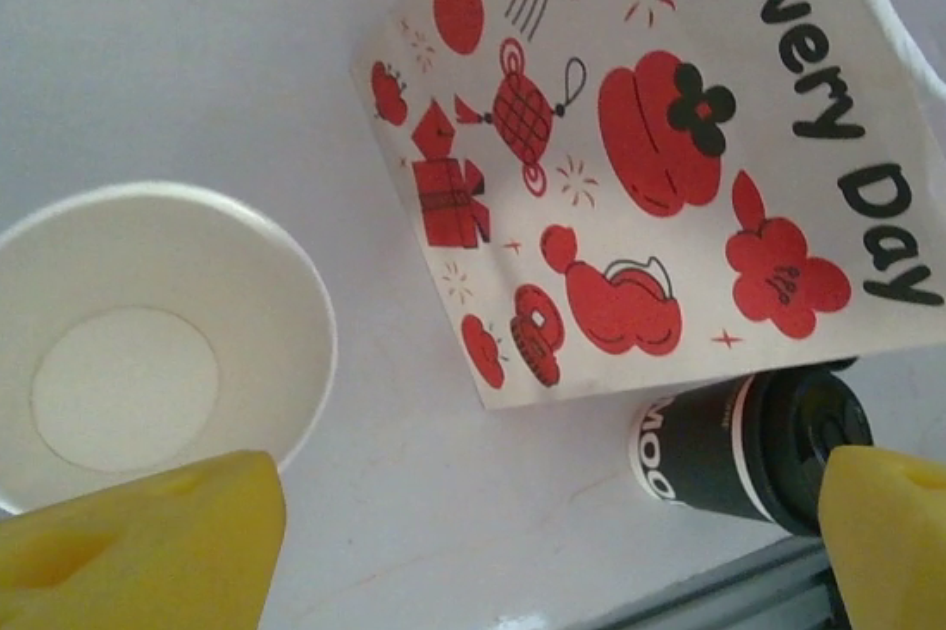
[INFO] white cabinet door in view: NO
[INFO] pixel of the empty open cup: (152,353)
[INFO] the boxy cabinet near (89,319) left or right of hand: Boxy cabinet not visible
